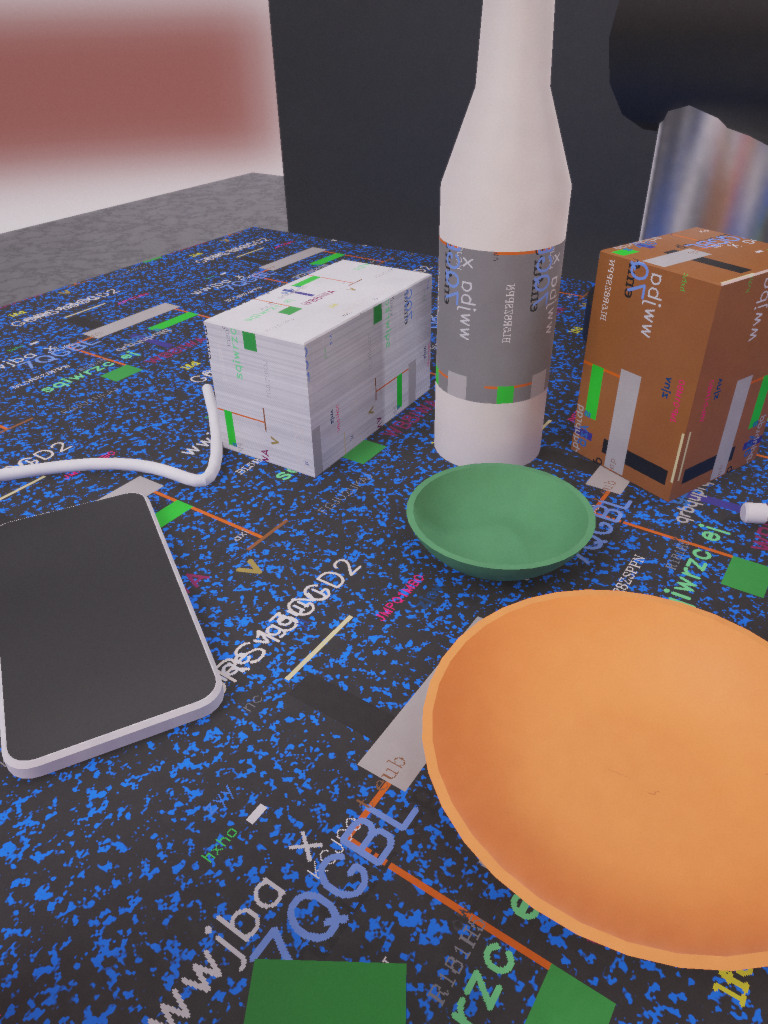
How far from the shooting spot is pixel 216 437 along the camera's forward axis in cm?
41.6

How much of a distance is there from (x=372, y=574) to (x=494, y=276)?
14.7cm

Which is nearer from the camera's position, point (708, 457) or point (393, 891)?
point (393, 891)

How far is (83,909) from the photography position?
20.5 centimetres

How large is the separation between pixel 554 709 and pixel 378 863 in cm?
8.1

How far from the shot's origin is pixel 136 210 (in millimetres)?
4818

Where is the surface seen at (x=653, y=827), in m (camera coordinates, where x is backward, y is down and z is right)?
(-0.218, 0.094, 0.080)

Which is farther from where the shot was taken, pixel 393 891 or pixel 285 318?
pixel 285 318

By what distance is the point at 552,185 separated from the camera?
319mm

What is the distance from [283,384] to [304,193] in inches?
23.52

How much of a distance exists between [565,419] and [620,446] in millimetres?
67

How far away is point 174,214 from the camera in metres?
4.71

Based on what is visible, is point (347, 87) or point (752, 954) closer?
point (752, 954)

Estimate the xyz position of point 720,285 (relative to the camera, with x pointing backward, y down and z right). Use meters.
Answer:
(-0.304, -0.094, 0.140)

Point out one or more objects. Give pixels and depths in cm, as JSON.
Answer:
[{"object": "box", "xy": [320, 362], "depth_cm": 36.3}, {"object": "phone", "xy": [95, 636], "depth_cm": 28.3}]

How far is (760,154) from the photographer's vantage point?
1.400 feet

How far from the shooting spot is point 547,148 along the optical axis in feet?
1.03

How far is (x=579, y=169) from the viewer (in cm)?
68.7
